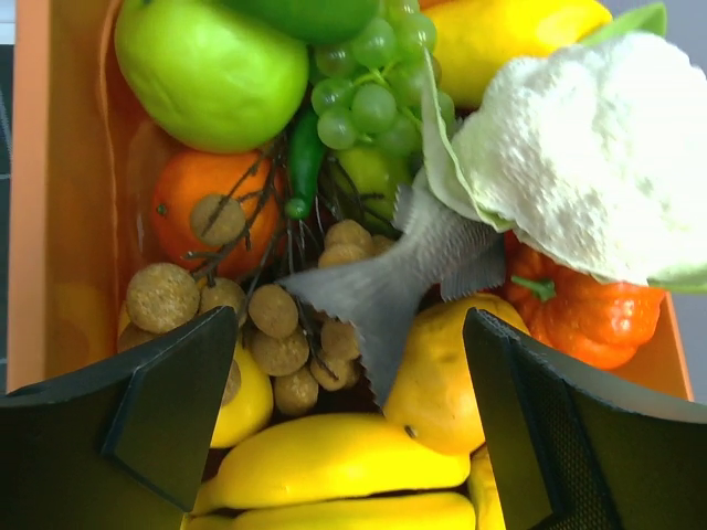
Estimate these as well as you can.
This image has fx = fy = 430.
Which way the oval orange-yellow food moves to reach the green apple, left or right in the image: left.
On the horizontal axis of the image, the white cauliflower is positioned relative to the gripper on the right.
The vertical direction in the picture that takes the oval orange-yellow food to the green apple is up.
In this shot, the vertical image direction of the white cauliflower with respect to the green apple is down.
